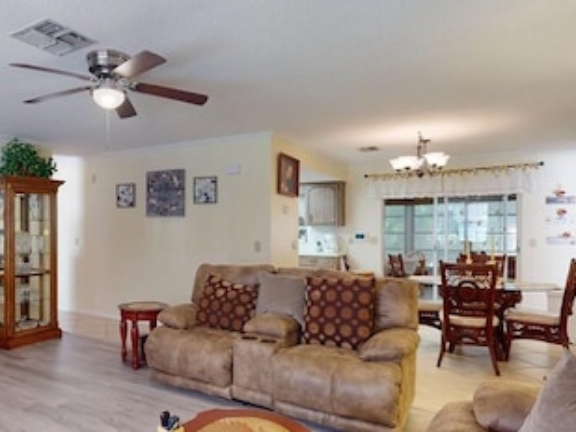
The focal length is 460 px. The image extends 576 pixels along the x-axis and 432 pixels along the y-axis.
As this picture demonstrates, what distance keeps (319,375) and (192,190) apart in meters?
3.15

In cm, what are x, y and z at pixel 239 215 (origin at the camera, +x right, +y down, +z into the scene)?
(-60, -1, 527)

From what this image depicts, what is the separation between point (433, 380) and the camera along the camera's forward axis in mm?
4268

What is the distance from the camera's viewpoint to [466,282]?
4923 mm

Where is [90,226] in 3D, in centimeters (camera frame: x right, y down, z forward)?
(-285, 14, 620)

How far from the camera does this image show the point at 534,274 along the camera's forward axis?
7.67 metres

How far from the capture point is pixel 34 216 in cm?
488

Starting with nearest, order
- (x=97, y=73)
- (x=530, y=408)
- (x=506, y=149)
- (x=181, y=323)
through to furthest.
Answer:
(x=530, y=408) < (x=97, y=73) < (x=181, y=323) < (x=506, y=149)

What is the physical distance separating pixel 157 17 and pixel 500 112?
3.60 m

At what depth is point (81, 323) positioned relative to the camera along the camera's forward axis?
566 cm

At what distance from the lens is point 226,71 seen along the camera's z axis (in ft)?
10.4

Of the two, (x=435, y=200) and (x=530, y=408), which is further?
(x=435, y=200)

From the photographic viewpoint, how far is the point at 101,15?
7.12 feet

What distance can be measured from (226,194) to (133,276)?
1.77m

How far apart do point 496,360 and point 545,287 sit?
1007mm

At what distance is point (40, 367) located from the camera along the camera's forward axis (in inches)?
149

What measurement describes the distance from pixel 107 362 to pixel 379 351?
2.52 metres

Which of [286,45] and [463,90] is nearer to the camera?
[286,45]

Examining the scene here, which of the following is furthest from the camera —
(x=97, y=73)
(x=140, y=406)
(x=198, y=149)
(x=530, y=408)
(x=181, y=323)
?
(x=198, y=149)

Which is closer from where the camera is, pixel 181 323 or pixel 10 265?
pixel 181 323

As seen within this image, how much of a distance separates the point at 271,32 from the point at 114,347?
3.59m

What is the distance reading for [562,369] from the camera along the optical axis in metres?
1.98

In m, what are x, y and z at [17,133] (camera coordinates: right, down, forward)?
(-2.97, -0.93, 4.59)
